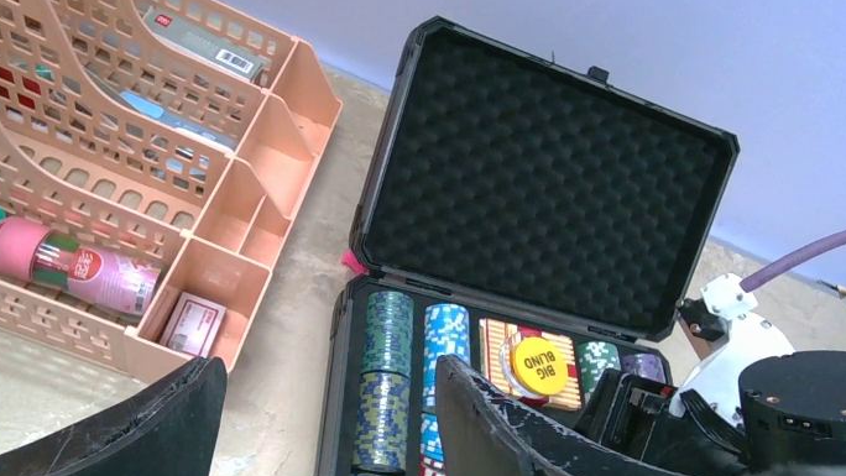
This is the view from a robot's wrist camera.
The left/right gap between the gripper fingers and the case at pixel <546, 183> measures 18.2 centimetres to the right.
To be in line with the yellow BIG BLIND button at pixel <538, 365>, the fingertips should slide 15.7 centimetres to the right.
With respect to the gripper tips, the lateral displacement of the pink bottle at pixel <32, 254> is 21.8 centimetres to the left.
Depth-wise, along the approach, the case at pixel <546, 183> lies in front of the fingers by 30.9 centimetres.
